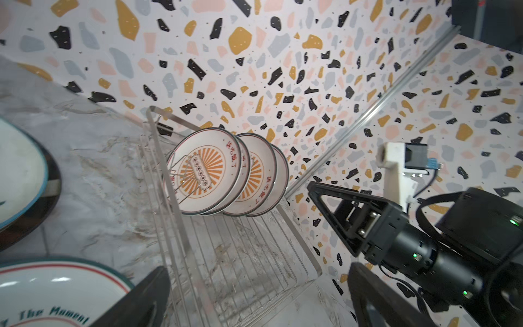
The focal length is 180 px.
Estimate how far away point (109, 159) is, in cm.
35.4
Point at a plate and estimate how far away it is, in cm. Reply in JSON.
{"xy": [258, 187], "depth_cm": 43.6}
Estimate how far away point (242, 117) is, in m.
0.640
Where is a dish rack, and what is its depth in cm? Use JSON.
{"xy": [242, 265], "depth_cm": 41.3}
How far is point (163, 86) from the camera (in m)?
0.495
